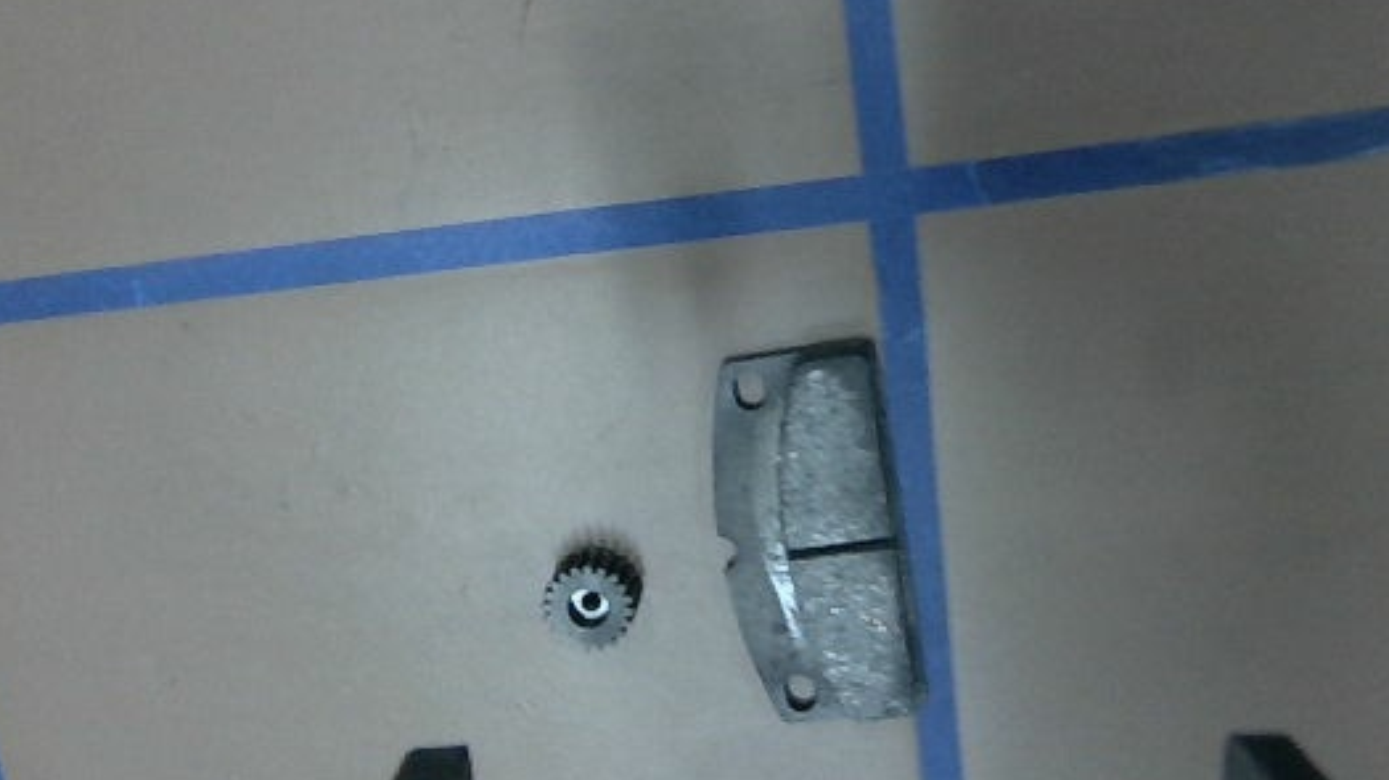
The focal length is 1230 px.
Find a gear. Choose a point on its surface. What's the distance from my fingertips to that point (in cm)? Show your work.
Where the fingertips would meet: at (840, 767), depth ≈ 16.0 cm
Gear: at (593, 593), depth ≈ 28.7 cm
Ahead = object depth - fingertip depth = 28.7 - 16.0 = 12.7 cm
Right of the fingertips ≈ -4.8 cm
Down from the fingertips ≈ 0.5 cm
Total distance = √(ahead² + right² + down²) = √(12.7² + (-4.8)² + 0.5²) = 13.6 cm
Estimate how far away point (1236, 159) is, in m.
0.257
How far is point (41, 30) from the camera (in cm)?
26.8
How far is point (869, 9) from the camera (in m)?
0.255
